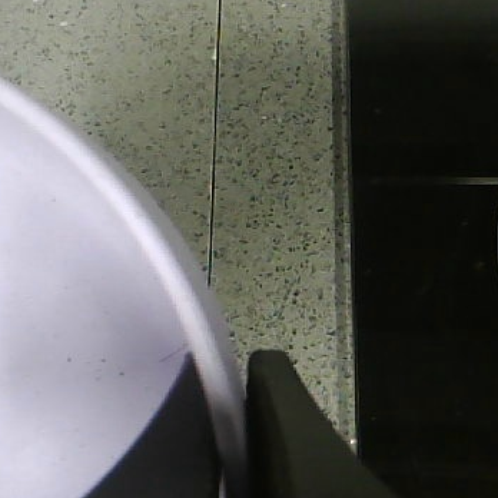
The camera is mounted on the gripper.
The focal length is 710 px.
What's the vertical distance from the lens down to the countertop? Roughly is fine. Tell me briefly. It's 280 mm up.
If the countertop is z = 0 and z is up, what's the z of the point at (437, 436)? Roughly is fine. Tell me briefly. Its height is 0 mm.
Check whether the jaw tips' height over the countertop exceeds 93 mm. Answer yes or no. yes
